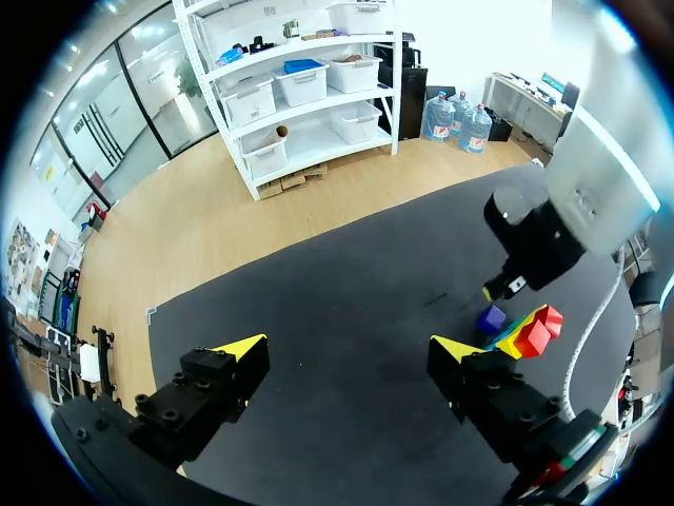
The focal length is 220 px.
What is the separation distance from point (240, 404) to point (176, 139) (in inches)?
124.36

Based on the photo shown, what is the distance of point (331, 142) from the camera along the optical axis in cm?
143.2

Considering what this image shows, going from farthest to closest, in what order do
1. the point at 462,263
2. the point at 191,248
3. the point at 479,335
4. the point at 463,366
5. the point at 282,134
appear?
the point at 191,248 > the point at 282,134 > the point at 462,263 > the point at 479,335 > the point at 463,366

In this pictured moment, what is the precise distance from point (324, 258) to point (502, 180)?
47.5 cm

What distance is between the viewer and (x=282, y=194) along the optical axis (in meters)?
1.419

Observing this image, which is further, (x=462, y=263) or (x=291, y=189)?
(x=291, y=189)

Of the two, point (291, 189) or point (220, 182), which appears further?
point (220, 182)

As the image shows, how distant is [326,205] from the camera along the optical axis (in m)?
1.343

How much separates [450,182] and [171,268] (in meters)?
2.053

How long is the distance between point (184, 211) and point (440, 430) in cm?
201.6

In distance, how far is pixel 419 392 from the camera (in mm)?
250

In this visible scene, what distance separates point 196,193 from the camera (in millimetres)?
1537

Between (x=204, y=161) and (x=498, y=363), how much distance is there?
250.4cm

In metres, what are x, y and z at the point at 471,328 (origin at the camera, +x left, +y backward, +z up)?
(-0.187, -0.285, -0.106)

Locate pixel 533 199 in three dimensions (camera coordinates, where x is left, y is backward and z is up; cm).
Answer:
(-47.5, -40.3, 14.8)

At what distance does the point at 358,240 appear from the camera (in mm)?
371

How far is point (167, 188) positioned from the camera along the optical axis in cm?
165.6

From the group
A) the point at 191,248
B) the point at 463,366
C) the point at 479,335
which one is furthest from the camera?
the point at 191,248

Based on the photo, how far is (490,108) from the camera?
169.6 cm

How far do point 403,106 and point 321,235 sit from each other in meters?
1.543

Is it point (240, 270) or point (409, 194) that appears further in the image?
point (409, 194)

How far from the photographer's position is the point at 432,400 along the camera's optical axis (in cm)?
24.3

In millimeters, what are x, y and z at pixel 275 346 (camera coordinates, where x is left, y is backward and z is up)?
(105, -295, -129)
